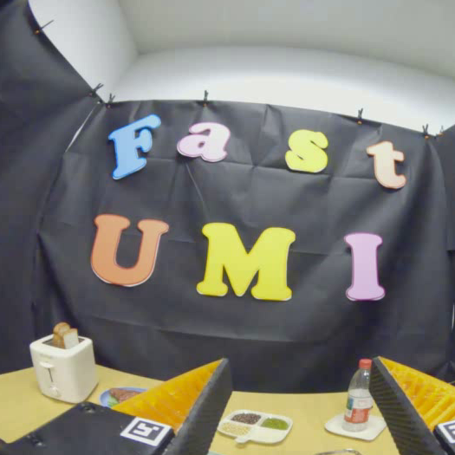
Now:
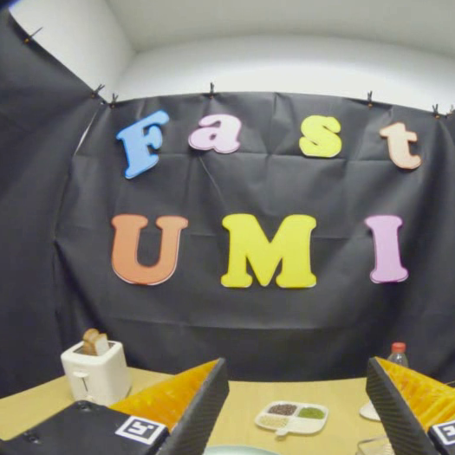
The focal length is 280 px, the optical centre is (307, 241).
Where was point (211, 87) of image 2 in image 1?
[205, 94]
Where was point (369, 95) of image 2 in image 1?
[360, 112]
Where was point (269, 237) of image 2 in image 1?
[247, 248]
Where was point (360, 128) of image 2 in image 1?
[348, 145]
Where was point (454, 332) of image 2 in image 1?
[429, 352]
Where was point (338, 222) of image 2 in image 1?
[317, 237]
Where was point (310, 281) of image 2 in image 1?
[285, 294]
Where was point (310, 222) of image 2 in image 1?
[289, 236]
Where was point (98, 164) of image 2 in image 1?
[88, 162]
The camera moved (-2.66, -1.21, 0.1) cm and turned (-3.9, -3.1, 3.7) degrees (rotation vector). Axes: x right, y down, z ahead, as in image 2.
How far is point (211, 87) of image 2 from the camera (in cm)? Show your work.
Same point in image 1: (205, 94)
Lens distortion: too large to triangulate
Estimated depth ≈ 119.2 cm
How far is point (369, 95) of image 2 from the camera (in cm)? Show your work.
Same point in image 1: (360, 112)
Lens distortion: too large to triangulate
Estimated depth ≈ 130.7 cm
